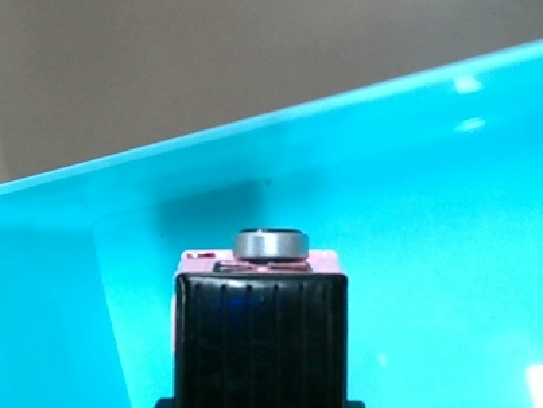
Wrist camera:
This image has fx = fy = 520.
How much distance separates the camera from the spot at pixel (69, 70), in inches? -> Its depth is about 12.4 in.
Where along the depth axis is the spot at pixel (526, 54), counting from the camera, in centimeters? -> 18.0 cm, roughly.
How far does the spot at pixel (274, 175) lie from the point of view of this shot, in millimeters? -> About 288 mm from the camera.
